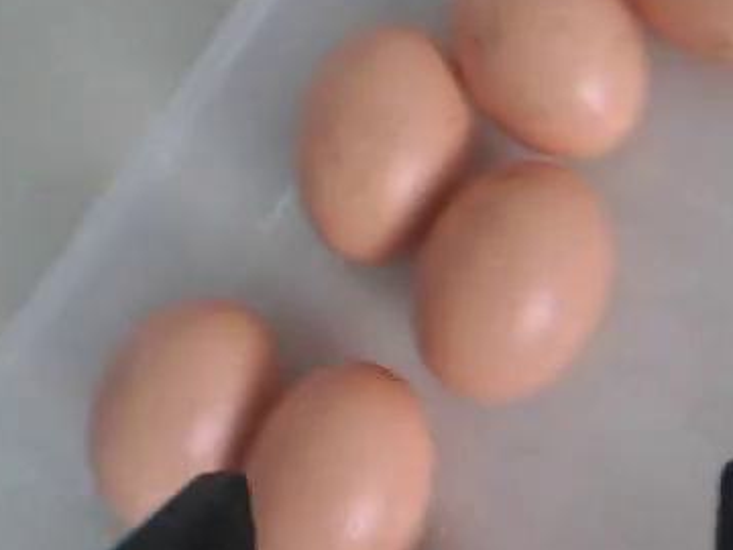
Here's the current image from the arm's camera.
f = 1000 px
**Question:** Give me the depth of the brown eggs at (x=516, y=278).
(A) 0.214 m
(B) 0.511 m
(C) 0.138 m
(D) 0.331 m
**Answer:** A

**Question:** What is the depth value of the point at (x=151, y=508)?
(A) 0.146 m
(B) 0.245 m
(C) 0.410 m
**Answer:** B

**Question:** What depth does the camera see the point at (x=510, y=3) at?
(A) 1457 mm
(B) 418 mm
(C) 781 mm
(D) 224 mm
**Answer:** D

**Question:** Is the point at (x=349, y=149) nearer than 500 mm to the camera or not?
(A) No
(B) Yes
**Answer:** B

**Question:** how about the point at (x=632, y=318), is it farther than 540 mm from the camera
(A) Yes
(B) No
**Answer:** B

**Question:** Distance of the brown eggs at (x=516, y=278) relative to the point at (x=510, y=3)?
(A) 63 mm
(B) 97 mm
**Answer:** A

